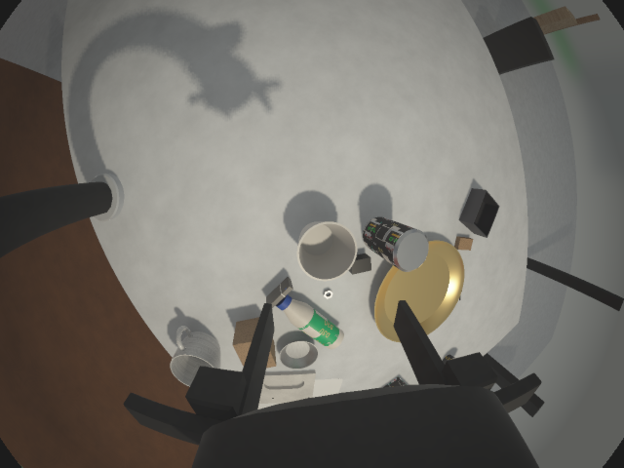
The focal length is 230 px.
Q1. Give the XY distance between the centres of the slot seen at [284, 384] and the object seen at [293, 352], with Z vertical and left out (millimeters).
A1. roughly 114mm

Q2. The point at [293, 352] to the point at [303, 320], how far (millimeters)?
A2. roughly 123mm

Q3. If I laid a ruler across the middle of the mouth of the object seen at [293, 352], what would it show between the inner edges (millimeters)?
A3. roughly 79mm

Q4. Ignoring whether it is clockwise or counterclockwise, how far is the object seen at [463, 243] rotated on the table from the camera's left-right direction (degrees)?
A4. roughly 7 deg

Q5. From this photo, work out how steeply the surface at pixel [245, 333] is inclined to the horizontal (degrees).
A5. roughly 90 deg

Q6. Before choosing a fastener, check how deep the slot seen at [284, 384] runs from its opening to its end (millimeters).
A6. roughly 10mm

